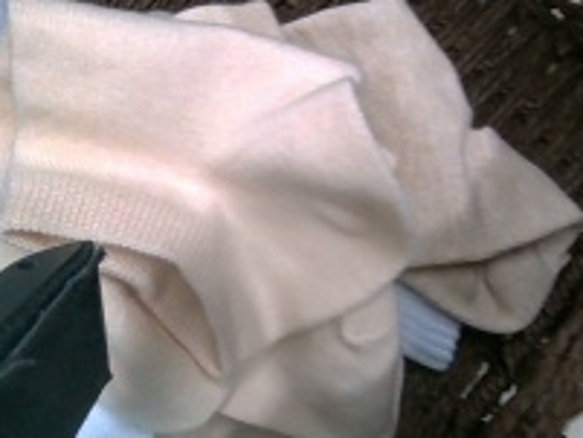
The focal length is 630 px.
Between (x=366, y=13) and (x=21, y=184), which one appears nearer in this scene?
(x=21, y=184)

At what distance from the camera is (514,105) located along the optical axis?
22.7 centimetres

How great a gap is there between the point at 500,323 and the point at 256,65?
0.108 m

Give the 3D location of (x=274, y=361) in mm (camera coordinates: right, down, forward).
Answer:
(-5, 39, 174)

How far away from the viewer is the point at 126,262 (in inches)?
6.05

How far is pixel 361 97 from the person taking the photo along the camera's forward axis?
189mm

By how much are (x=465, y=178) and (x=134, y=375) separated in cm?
10.7

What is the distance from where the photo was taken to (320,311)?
0.520ft

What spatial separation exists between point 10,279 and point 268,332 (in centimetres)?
9.5

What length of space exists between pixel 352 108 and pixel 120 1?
10.2 cm

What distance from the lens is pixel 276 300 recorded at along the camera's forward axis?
0.542 ft

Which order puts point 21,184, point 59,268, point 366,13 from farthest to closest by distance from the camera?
point 366,13
point 21,184
point 59,268

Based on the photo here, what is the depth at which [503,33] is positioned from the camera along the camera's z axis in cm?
23.4

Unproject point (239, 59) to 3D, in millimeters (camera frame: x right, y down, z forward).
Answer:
(-13, -40, 159)

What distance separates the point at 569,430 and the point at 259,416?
0.265 ft

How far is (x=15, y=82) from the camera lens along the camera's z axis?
0.485 ft

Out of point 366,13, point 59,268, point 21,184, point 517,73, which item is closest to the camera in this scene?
point 59,268

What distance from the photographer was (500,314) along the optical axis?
0.193 metres

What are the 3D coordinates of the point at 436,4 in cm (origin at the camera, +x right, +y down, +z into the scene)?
(5.3, -7.9, 23.1)

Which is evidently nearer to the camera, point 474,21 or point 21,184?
point 21,184

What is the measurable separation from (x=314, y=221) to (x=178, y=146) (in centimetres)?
3.8

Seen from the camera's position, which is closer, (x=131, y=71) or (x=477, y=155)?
(x=131, y=71)

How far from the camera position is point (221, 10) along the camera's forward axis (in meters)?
0.169
